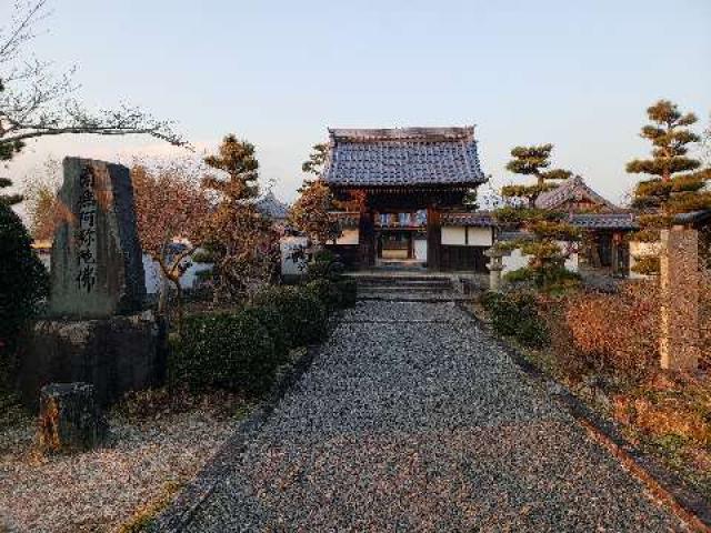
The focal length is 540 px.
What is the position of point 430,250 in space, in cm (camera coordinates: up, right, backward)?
(65, 303, -2202)

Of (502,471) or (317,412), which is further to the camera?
(317,412)

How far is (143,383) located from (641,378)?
6.68 meters

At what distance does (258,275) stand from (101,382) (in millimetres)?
10729

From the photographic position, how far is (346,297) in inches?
640

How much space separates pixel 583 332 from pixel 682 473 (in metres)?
3.55

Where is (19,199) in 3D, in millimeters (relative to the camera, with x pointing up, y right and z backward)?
(1807, -9034, -14641)

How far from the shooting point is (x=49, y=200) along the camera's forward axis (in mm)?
40844

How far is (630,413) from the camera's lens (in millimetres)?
6176

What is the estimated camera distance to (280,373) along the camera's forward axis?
28.4 feet

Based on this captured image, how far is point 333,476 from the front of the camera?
4.69 m

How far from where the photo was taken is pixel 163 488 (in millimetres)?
4492

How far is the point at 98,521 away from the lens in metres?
3.96

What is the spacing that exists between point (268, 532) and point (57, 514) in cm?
166

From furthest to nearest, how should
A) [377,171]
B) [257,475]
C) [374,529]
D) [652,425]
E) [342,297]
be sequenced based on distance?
[377,171]
[342,297]
[652,425]
[257,475]
[374,529]

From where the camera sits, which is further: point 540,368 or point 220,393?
point 540,368

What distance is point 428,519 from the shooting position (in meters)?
3.94

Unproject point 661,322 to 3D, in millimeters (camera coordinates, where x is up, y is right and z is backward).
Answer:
(-767, 4184, -7445)

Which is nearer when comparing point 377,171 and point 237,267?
point 237,267

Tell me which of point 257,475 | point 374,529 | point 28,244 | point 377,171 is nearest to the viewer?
point 374,529

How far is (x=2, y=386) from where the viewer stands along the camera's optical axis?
7250mm

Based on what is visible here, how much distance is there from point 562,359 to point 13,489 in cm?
716

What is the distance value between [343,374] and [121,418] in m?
3.39
